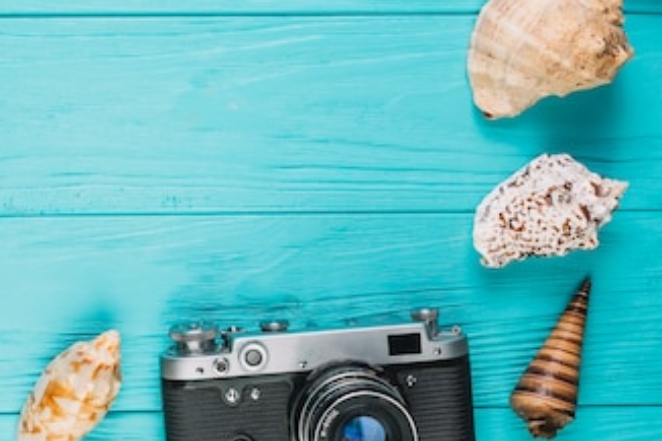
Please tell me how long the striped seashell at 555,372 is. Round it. ~7 centimeters.
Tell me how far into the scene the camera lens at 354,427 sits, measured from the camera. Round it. ~71 centimeters.
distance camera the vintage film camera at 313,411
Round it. ~71 centimeters.
